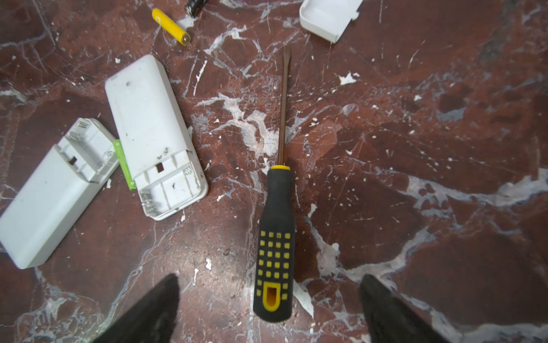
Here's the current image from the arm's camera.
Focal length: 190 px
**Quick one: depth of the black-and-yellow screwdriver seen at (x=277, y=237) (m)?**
0.122

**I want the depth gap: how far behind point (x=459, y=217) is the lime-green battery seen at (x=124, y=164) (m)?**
0.035

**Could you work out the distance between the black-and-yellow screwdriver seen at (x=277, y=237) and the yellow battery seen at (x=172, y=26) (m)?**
0.195

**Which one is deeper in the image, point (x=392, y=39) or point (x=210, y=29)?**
point (x=210, y=29)

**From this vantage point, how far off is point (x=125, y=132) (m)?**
0.162

